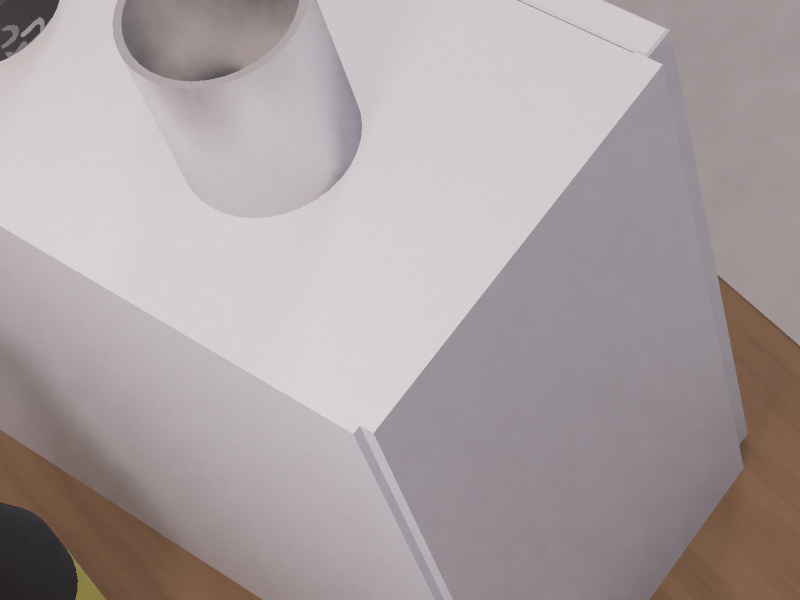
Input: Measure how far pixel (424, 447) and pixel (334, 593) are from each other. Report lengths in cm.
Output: 19
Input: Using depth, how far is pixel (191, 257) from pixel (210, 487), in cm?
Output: 17
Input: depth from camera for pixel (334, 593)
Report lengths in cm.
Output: 95
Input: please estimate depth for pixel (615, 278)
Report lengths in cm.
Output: 84
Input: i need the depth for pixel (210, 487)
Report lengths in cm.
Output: 94
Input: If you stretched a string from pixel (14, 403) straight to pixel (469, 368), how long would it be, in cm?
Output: 35
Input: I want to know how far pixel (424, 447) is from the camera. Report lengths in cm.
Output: 77
